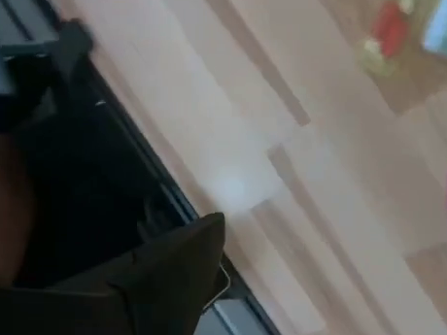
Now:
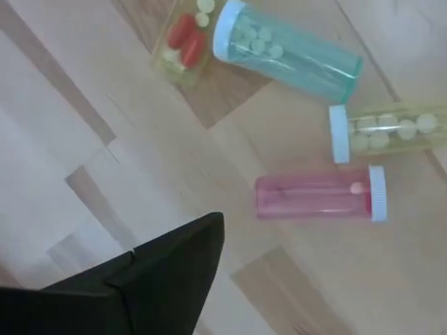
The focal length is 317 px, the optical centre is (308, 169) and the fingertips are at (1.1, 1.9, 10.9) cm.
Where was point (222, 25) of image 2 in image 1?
[438, 17]
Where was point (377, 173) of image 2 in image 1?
out of view
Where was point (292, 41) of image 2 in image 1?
out of view
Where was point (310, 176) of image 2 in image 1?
out of view
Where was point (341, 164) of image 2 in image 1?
out of view
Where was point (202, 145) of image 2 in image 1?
[391, 134]
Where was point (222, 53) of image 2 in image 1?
[432, 44]
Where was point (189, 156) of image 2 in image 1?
[376, 143]
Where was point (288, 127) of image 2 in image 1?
out of view
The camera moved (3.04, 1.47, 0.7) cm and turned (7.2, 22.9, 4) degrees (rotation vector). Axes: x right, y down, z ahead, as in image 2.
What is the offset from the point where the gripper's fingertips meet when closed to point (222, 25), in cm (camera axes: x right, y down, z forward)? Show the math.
Same point in image 1: (438, 17)
Lens distortion: small
Corrected for the turn = (438, 17) rotated by (-7.2, -22.9, -4) degrees = (294, 69)
Disparity in x = 294 − 222 = 72 px
Pixels from centre = 294 − 308 = -14 px
Depth = (focal length × move right − pixels from centre × move ahead) / disparity = (317 × 3.04 − (-14) × 0.7) / 72 = (963.68 − (-9.8)) / 72 = 973.48 / 72 = 13.5 cm
Right of the camera = (x − centre x) × depth / focal length = (222 − 308) × 13.5 / 317 = -3.7 cm
Down from the camera = (y − centre y) × depth / focal length = (25 − 169) × 13.5 / 317 = -6.1 cm
Offset = (right, down, depth) − fingertips = (-3.7, -6.1, 13.5) − (1.1, 1.9, 10.9) = (-4.8, -8.0, 2.6) cm
Between the fingers? no
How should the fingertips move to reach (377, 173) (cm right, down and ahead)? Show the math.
Same point in image 1: out of view, so can't triangulate
Depth by eye ≈ 14.3 cm
Right of the camera = (x − centre x) × depth / focal length = (377 − 308) × 14.3 / 317 = 3.1 cm
Down from the camera = (y − centre y) × depth / focal length = (173 − 169) × 14.3 / 317 = 0.2 cm
Offset = (right, down, depth) − fingertips = (3.1, 0.2, 14.3) − (1.1, 1.9, 10.9) = (2.0, -1.7, 3.4) cm
Between the fingers? no
